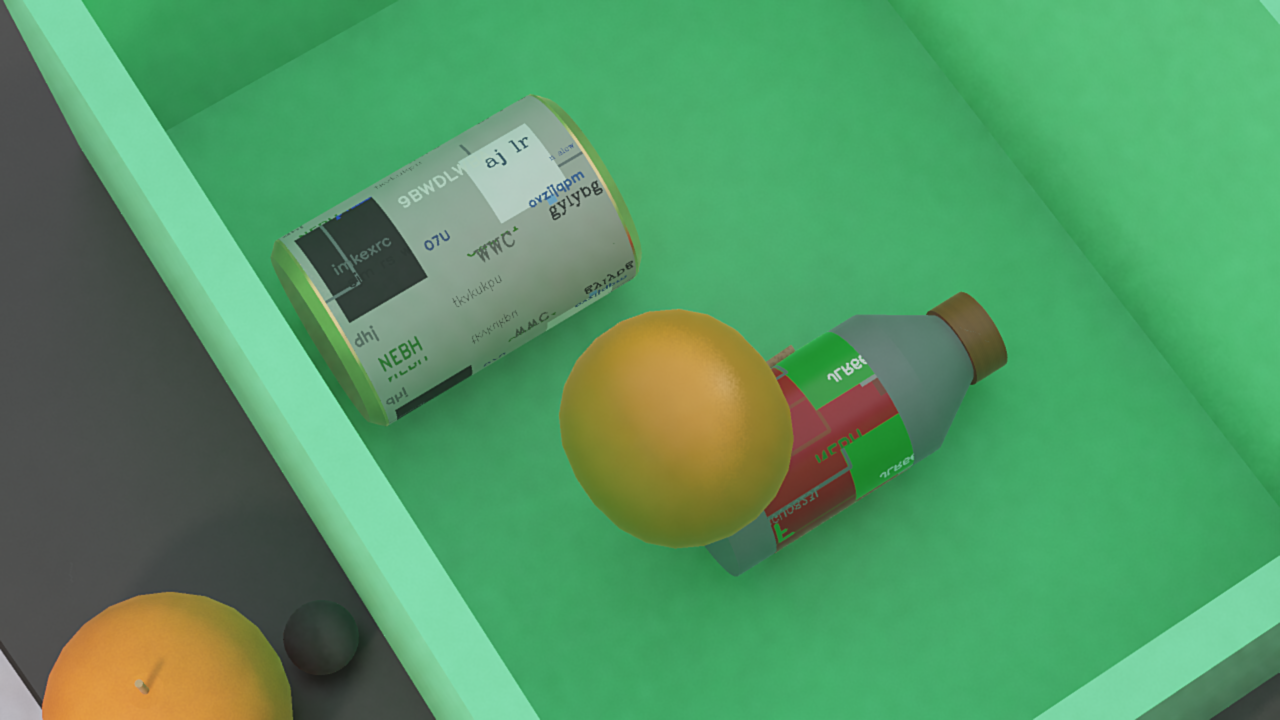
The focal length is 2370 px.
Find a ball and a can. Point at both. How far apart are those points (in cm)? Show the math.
Ball: pixel (321, 637), depth ~ 79.1 cm
Can: pixel (459, 258), depth ~ 78.5 cm
Difference in the image plane ~ 13.5 cm
Depth difference = 79.1 - 78.5 = 0.6 cm
Total distance = sqrt(difference in the image plane**2 + depth difference**2) = sqrt(13.5**2 + 0.6**2) = 13.5 cm
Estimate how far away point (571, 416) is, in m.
0.73
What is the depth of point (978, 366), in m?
0.81
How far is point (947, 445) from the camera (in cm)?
83.6
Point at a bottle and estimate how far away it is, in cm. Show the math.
Position in the image: (866, 413)
Opposite edges: (796, 350), (881, 485)
Size in pixels = sqrt((881 - 796)**2 + (485 - 350)**2) = 160 px
Real size ~ 5.4 cm
Distance = focal length * real size / size in pixels = 2370 * 5.4 / 160 = 80.0 cm
